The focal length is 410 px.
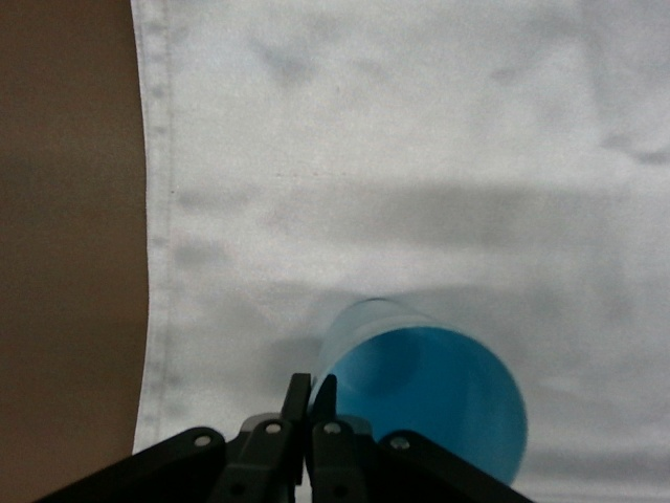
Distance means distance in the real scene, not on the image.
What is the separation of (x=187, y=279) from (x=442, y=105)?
0.152 metres

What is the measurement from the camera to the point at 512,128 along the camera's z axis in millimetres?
202

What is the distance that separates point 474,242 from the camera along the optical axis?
209mm

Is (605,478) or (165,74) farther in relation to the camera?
(605,478)

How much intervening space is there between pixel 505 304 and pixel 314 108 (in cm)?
14.0

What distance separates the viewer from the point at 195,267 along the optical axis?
20.1 centimetres

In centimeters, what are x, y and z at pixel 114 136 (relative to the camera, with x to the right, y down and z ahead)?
(-10.6, -5.7, 19.2)

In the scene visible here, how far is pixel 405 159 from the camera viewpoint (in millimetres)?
200

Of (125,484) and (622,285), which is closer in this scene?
(125,484)

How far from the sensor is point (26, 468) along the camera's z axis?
0.211 metres

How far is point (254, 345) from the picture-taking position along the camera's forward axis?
20.7 cm

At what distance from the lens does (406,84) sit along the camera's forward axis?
19.4 centimetres

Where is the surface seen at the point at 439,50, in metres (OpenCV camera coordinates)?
(0.048, -0.098, 0.193)

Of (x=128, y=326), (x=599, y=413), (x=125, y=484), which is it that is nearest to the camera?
(x=125, y=484)

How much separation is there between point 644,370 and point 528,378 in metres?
0.068

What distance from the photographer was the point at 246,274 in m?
0.203

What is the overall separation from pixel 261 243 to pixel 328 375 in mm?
77

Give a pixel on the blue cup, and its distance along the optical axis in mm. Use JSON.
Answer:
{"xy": [434, 392], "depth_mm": 199}
